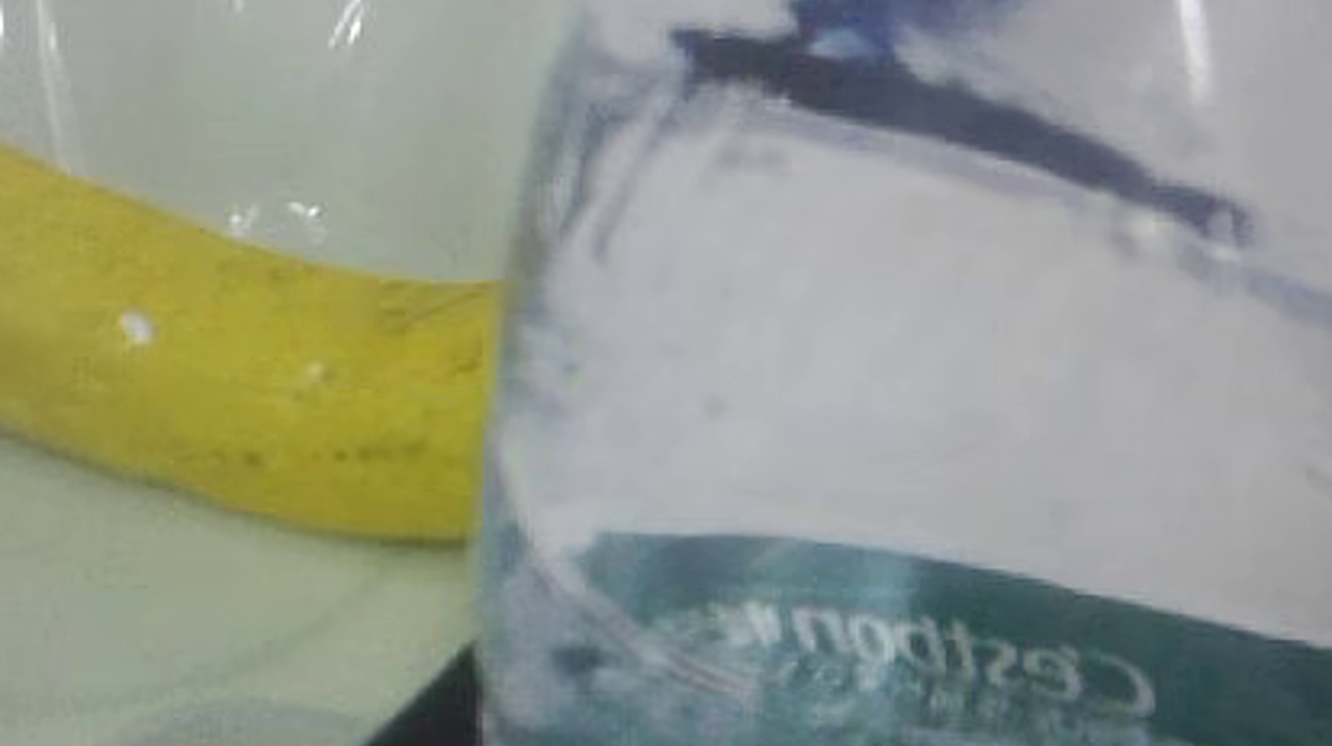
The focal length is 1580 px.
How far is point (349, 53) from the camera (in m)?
0.312
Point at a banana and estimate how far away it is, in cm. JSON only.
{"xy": [284, 387], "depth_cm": 23.9}
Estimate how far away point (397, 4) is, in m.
0.312
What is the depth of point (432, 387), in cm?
23.6
